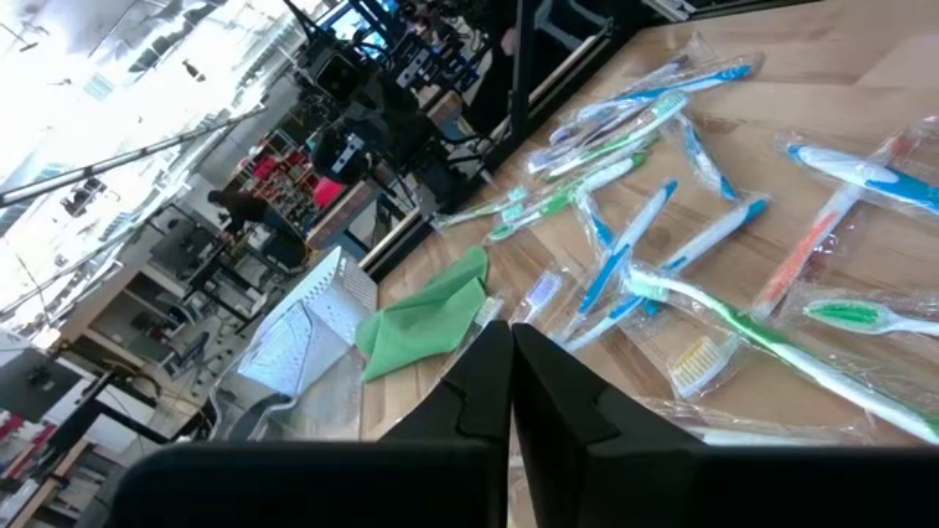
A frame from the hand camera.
### Would the left arm have the shorter reach to the toothbrush at (856, 316), if arms stood at the photo's left and right edges?
No.

### If I nudge the toothbrush at (856, 316) horizontally to increase its separation from the gripper, does it move right or left?
Right.

